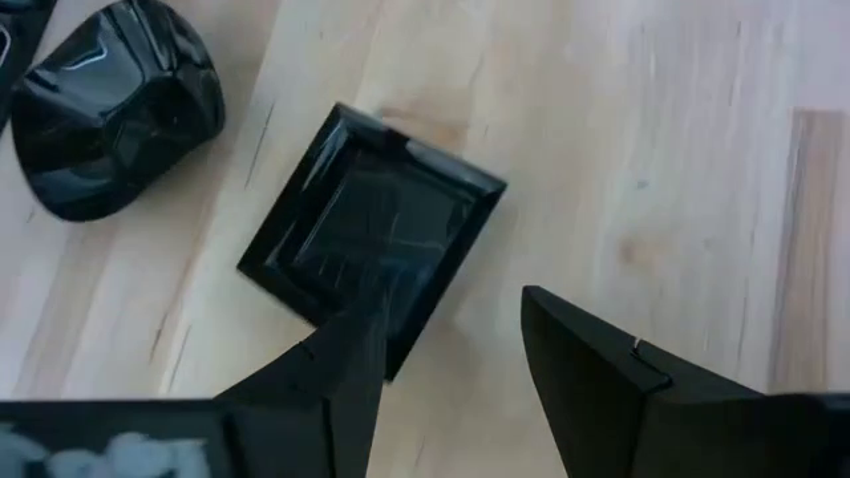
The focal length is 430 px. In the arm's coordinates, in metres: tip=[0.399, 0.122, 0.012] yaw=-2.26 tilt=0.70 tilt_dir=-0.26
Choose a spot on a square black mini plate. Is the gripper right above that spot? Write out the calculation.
Square black mini plate: pixel (379, 214)
Spot straight below the gripper: (478, 315)
Gap right in the picture: about -0.027 m
Gap up in the picture: about 0.030 m
Picture right, in the arm's axes = (cos(yaw), sin(yaw)) = (cos(-2.26), sin(-2.26)) = (-0.636, -0.772)
Picture up, in the arm's axes = (-sin(yaw), cos(yaw)) = (0.772, -0.636)
Move = gap right * picture right + gap up * picture up = -0.027 * (-0.636, -0.772) + 0.030 * (0.772, -0.636) = (0.040, 0.002) m
Target = tip + move = (0.399, 0.122) + (0.040, 0.002) = (0.439, 0.124) m
Length of the move = sqrt(0.040^2 + 0.002^2) = 0.040 m
Lined up (within 0.02 m)? 0.040 >= 0.02, so no
